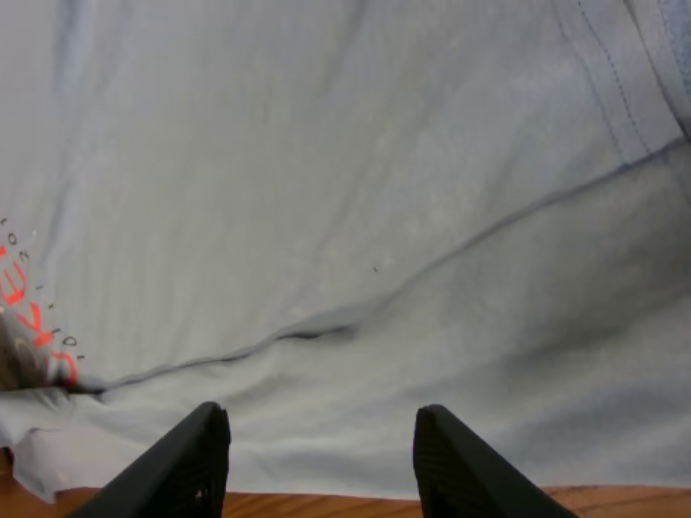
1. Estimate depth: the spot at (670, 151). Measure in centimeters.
14.7
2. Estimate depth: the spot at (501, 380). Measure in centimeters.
20.2
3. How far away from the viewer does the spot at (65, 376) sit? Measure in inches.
16.2
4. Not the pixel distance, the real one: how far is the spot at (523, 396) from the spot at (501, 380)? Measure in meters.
0.011
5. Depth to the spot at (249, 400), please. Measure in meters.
0.287
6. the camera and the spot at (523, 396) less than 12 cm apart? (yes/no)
No.
